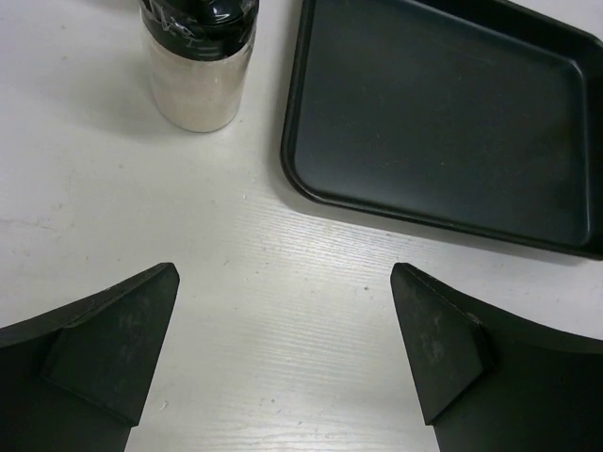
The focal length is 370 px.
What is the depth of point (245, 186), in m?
0.278
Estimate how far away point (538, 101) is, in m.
0.376
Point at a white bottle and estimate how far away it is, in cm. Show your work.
Location: (200, 66)
Edges: (150, 66), (247, 66)
Size in the image = 247 − 150 = 97 px
True size ≈ 5.6 cm
Distance = focal length × true size ÷ size in the image = 370 × 5.6 ÷ 97 = 21.4 cm
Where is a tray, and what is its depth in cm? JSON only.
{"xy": [443, 113], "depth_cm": 34.0}
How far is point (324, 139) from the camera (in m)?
0.302
